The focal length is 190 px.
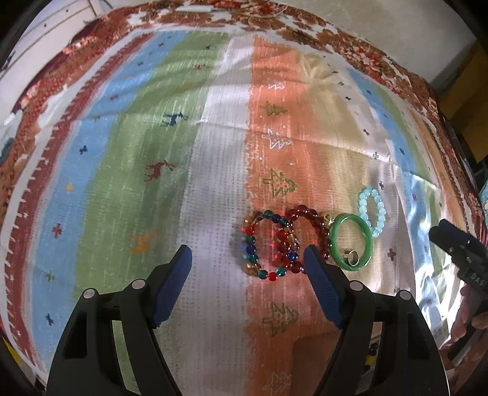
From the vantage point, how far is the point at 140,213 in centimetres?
17.0

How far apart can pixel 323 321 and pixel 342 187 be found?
176mm

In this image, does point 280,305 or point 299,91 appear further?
point 299,91

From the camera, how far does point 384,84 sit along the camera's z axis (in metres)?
0.50

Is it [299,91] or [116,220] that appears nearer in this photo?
[116,220]

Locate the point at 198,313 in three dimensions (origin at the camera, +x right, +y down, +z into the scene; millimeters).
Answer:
(-44, 102, 145)

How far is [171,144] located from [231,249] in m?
0.14

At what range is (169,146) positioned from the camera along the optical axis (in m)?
0.21

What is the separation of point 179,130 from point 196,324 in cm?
22.0

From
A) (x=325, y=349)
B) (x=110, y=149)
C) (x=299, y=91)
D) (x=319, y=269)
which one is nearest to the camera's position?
(x=319, y=269)

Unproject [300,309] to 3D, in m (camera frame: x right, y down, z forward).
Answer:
(0.057, 0.115, 0.170)

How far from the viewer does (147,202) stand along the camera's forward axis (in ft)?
0.58

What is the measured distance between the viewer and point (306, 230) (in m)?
0.20

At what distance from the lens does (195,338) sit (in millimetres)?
133

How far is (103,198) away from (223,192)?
0.459 ft

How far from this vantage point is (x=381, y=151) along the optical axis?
28.5 cm

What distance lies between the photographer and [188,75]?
0.868 ft
